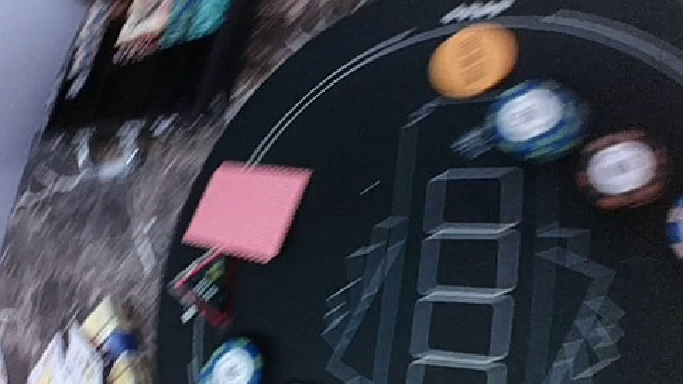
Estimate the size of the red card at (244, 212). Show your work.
True span ~ 7.1 cm
Edges: (227, 255), (265, 165)
Span in pixels = sqrt((265 - 227)**2 + (255 - 165)**2) = 98 px
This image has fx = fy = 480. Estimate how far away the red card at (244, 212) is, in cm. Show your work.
Distance from the camera = focal length * true span / span in pixels = 480 * 7.1 / 98 = 34.8 cm
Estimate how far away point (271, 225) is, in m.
0.327
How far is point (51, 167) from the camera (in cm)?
54.5
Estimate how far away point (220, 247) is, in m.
0.343
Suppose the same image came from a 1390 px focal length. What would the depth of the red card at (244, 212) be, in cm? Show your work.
Distance from the camera = focal length * true span / span in pixels = 1390 * 7.1 / 98 = 100.7 cm
